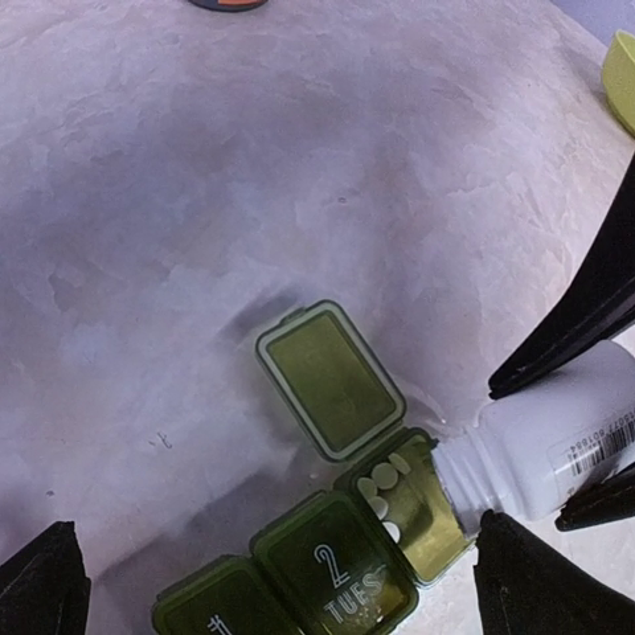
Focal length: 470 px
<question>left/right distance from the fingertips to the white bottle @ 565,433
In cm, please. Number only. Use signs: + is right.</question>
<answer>+6.2</answer>
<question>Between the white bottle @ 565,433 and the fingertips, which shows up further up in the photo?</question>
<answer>the white bottle @ 565,433</answer>
